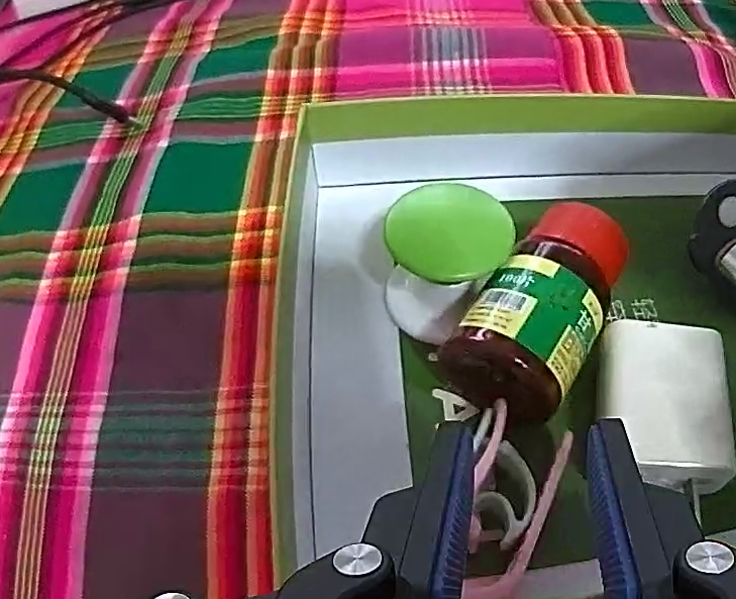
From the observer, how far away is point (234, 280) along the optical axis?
19.0 centimetres

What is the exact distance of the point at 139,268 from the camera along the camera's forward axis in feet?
0.643

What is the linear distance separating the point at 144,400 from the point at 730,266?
0.163 metres

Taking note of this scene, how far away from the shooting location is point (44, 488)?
0.155m

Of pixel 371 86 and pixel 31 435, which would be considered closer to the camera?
pixel 31 435

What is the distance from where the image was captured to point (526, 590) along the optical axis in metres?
0.127

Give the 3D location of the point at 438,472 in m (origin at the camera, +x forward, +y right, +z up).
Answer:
(0.102, 0.011, -0.029)

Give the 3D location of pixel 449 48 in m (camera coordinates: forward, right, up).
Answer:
(0.253, 0.032, 0.108)

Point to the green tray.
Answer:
[310,239]

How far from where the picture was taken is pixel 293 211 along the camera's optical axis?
0.540 feet

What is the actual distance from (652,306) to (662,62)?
0.143 meters

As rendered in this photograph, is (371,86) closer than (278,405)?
No

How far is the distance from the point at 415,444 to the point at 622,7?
26.8 cm

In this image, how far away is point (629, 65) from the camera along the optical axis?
0.807 feet

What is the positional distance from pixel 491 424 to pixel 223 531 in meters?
0.071

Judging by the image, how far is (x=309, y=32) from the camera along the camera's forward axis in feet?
0.899

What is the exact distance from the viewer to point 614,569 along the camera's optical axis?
0.254ft
